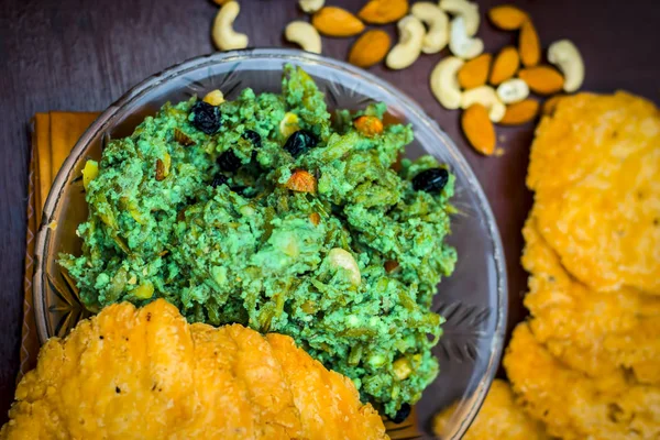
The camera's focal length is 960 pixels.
Of the cashew nut at (406, 43) and the green halwa, nearest the camera position is the green halwa.
Taking its longest dimension, the fried cracker at (602, 189) measures about eighty-five millimetres.
The object referred to as the cashew nut at (406, 43) is roughly twenty-four millimetres long.
The real-world width of the glass bowl is close to one hundred eighty-one millimetres.
